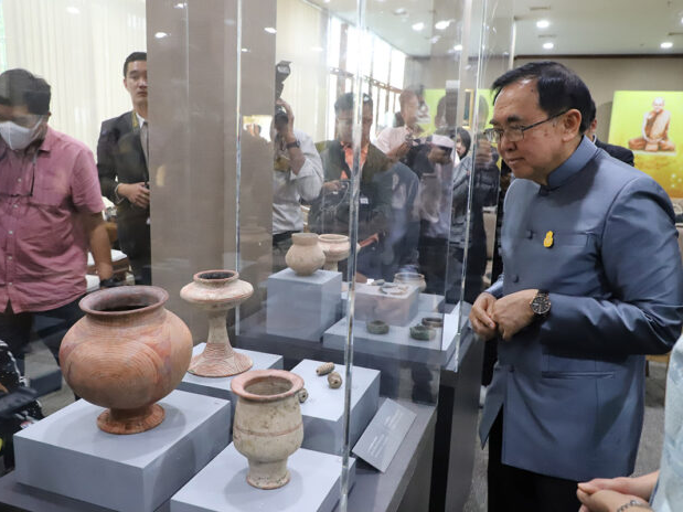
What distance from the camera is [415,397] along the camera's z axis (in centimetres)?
164

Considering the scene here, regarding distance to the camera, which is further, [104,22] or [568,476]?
[104,22]

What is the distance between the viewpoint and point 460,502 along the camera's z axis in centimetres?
202

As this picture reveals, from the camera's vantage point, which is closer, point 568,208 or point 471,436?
point 568,208

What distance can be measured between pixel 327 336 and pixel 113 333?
71cm

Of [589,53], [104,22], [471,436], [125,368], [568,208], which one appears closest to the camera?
[125,368]

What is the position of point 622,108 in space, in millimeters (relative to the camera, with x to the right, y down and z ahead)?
(4467, -2339, 8540)

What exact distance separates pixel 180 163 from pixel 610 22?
22.9 ft

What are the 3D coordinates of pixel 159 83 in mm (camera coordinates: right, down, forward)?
(-604, -573, 1791)

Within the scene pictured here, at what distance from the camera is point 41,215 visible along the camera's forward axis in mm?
1651

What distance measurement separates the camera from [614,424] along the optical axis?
1231 millimetres

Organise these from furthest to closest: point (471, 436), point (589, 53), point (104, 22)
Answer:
point (589, 53), point (471, 436), point (104, 22)

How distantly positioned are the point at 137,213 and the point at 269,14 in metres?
0.80

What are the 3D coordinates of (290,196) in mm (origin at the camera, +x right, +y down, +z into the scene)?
(-166, -193, 1760)

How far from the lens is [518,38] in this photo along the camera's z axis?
8.04m

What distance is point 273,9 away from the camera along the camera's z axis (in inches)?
70.5

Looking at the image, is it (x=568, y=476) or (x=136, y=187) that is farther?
(x=136, y=187)

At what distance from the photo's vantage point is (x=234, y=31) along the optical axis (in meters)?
1.83

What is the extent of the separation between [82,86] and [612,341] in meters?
1.62

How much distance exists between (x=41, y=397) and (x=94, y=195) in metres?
0.64

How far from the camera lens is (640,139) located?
28.0 feet

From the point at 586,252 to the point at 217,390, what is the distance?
3.15ft

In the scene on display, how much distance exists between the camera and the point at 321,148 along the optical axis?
1594 millimetres
